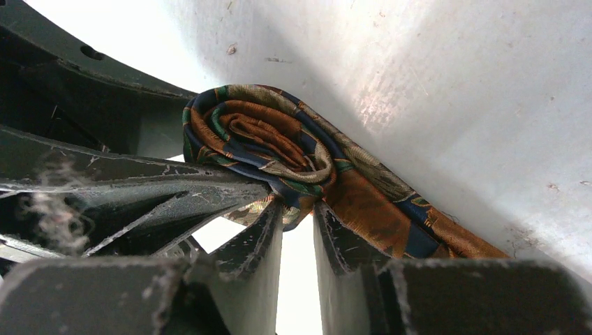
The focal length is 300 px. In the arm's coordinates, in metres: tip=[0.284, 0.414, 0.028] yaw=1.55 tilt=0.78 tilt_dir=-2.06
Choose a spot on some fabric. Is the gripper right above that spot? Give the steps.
Fabric: at (255, 132)
Spot straight below the gripper: (297, 203)
Offset right in the image: about -0.018 m
Offset up in the image: about 0.037 m
Image right, in the arm's axes = (cos(yaw), sin(yaw)) = (cos(1.55), sin(1.55)) = (0.021, 1.000)
Image up, in the arm's axes = (-sin(yaw), cos(yaw)) = (-1.000, 0.021)
Move = offset right * image right + offset up * image up = -0.018 * (0.021, 1.000) + 0.037 * (-1.000, 0.021) = (-0.037, -0.017) m
Goal = tip + move = (0.284, 0.414) + (-0.037, -0.017) = (0.247, 0.397) m
Length of the move = sqrt((-0.037)^2 + (-0.017)^2) = 0.041 m
Lined up (within 0.02 m)? 0.041 >= 0.02, so no
